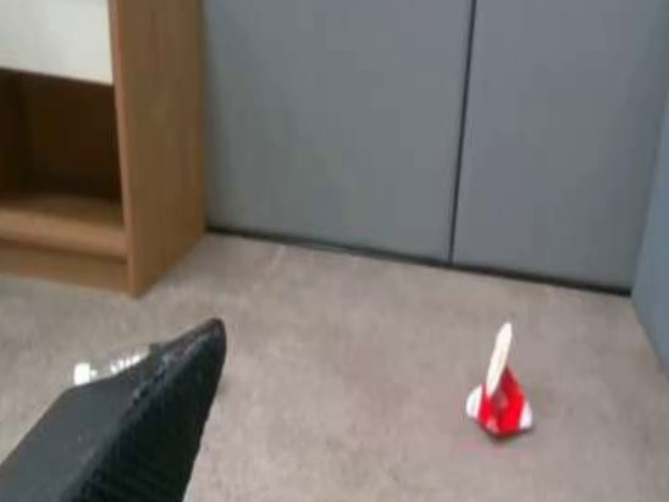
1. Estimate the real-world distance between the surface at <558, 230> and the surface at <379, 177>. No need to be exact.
0.4 meters
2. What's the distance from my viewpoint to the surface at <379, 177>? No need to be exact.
The camera is 1.3 meters from the surface at <379, 177>.
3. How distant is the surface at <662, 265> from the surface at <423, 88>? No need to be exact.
I'd say 0.5 meters.
